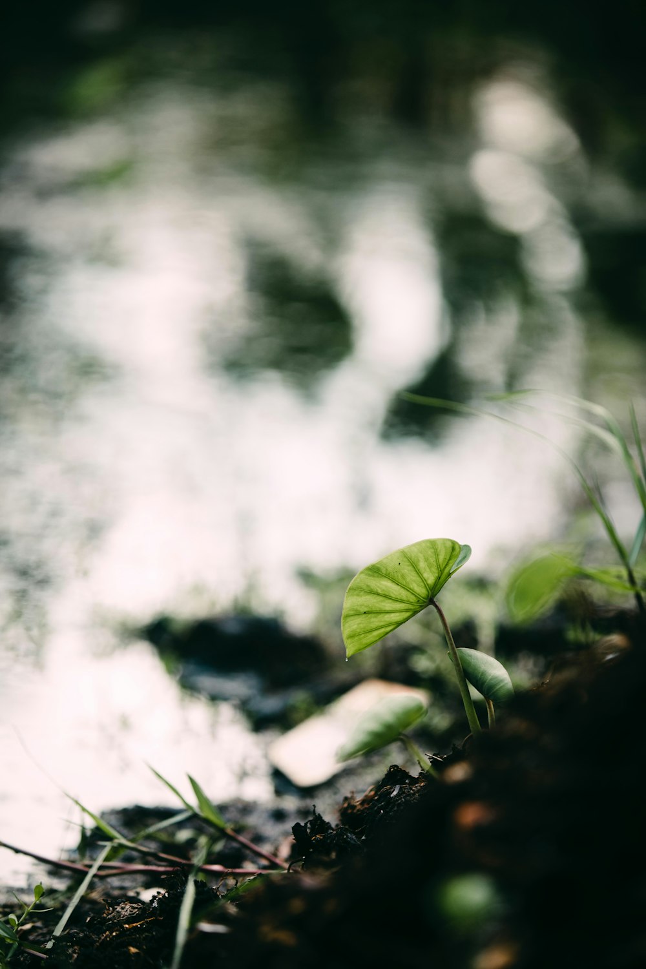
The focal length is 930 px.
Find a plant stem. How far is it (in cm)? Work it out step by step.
Location: (458, 672)
Opposite edges: (434, 599), (477, 732)
Size in the image = sqrt((477 - 434)^2 + (732 - 599)^2) = 140 px
Actual size: about 6.1 cm
Depth = focal length * actual size / size in the image = 930 * 6.1 / 140 = 40.5 cm
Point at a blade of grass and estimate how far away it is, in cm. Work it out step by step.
Location: (79, 895)
Opposite edges: (46, 948), (110, 844)
Size in the image = sqrt((110 - 46)^2 + (948 - 844)^2) = 122 px
Actual size: about 5.2 cm
Depth = focal length * actual size / size in the image = 930 * 5.2 / 122 = 39.6 cm
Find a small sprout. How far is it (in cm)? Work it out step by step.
Location: (405, 599)
Opposite edges: (393, 552), (473, 732)
Size in the image = sqrt((473 - 393)^2 + (732 - 552)^2) = 197 px
Actual size: about 8.6 cm
Depth = focal length * actual size / size in the image = 930 * 8.6 / 197 = 40.6 cm
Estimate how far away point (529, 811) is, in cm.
28.9
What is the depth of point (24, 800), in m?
0.546
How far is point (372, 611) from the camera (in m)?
0.415
